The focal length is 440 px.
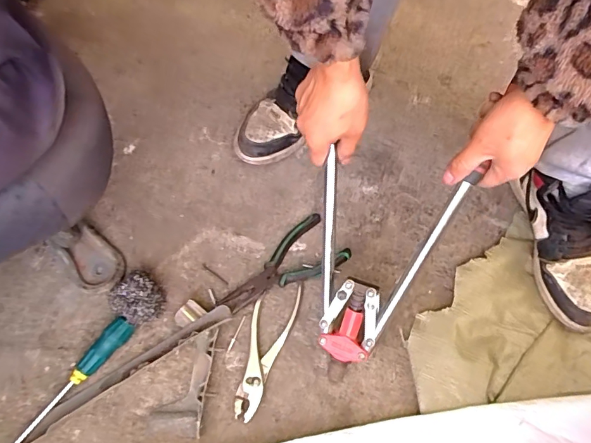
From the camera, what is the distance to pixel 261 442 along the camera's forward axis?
0.520 meters

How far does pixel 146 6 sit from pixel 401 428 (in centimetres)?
87.1

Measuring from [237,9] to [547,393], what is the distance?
824mm

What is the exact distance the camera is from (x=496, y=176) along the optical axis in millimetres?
447

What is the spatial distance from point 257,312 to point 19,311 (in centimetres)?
31.4

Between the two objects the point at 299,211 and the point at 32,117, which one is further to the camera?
the point at 299,211

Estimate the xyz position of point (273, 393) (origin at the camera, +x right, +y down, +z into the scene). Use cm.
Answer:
(-2.8, 21.7, 54.7)

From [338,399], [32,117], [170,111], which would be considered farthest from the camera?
[170,111]

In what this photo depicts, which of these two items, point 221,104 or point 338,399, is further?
point 221,104

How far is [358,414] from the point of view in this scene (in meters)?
0.532

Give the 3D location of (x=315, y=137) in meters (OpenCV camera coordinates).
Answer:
(0.021, -0.089, 0.475)

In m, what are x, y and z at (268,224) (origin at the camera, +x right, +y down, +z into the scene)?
(-0.039, 0.005, 0.651)

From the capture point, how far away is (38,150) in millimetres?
359

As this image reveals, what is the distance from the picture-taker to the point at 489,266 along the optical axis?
602 mm

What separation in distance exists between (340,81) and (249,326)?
0.336m

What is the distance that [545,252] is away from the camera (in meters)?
0.583

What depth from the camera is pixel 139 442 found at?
1.704 ft

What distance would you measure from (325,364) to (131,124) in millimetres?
484

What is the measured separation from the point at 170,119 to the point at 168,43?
0.186m

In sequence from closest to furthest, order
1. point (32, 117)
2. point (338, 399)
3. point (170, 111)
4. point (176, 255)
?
point (32, 117) → point (338, 399) → point (176, 255) → point (170, 111)

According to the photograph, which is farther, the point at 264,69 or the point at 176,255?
the point at 264,69

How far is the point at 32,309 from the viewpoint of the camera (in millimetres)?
591

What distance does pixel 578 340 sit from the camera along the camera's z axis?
56.2 centimetres
